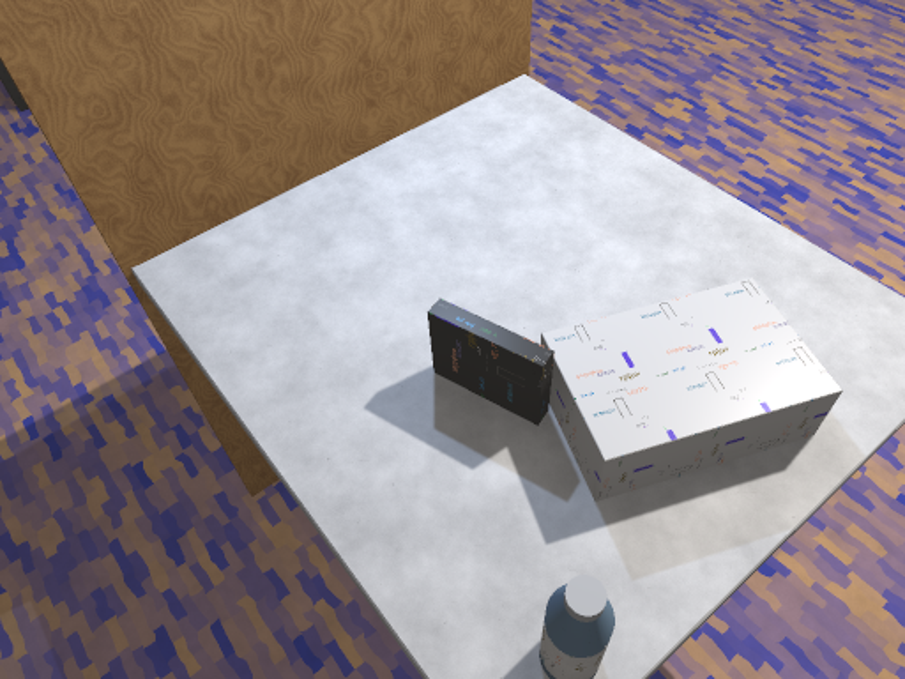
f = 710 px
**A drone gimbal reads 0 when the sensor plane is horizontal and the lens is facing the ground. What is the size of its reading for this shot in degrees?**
39

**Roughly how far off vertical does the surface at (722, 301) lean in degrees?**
90

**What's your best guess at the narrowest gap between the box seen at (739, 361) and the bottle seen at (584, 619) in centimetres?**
12.6

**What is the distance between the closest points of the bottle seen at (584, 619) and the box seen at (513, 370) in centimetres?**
21.3

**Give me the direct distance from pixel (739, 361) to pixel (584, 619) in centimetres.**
33.9

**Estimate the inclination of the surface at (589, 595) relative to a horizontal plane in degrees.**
0

